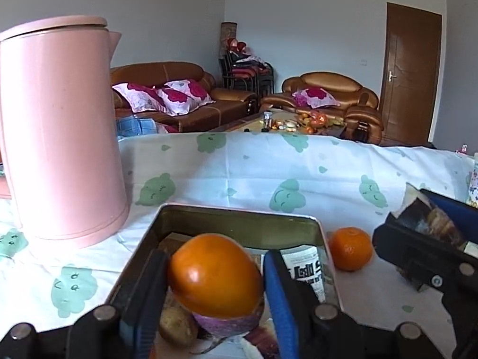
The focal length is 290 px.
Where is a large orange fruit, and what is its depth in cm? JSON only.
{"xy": [214, 278], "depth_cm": 10.2}
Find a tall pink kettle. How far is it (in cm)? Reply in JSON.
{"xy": [48, 68], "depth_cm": 20.7}
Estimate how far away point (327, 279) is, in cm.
20.3
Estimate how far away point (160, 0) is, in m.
2.989
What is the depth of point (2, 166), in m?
0.405
